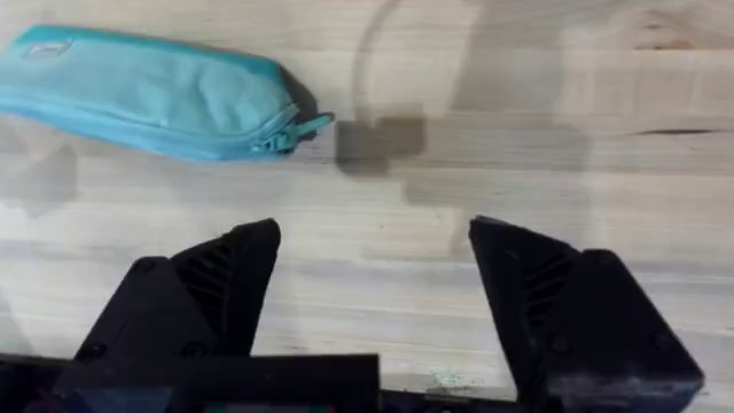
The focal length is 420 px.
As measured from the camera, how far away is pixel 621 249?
0.35 meters

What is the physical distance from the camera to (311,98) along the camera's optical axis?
337 millimetres

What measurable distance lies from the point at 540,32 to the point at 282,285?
30.8 centimetres

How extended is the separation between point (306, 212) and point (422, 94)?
0.14 meters

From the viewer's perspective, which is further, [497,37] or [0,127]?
[0,127]

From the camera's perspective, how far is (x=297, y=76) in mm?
332

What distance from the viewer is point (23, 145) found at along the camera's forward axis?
38.3 cm

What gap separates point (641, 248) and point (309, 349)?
12.65 inches

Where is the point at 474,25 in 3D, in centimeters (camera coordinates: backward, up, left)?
(-30.5, 12.7, -7.4)

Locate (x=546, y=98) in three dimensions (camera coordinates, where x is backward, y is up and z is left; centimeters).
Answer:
(-31.7, 7.8, -13.2)

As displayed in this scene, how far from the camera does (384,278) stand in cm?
39.0

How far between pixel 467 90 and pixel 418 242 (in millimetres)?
136

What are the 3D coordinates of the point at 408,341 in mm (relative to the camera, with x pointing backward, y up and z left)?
(-412, -138, -36)

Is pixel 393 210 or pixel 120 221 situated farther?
pixel 120 221

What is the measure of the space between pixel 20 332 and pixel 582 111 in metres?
0.61

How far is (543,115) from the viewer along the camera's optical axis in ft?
1.05

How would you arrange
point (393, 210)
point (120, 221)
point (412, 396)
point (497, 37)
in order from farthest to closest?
point (412, 396) > point (120, 221) > point (393, 210) > point (497, 37)

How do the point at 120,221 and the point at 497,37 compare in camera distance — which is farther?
the point at 120,221

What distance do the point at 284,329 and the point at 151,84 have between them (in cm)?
26.2

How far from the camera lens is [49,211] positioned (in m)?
0.41

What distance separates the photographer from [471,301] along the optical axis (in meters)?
0.39

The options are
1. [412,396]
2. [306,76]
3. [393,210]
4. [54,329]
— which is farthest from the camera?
[54,329]

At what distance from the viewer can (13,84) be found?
0.865ft
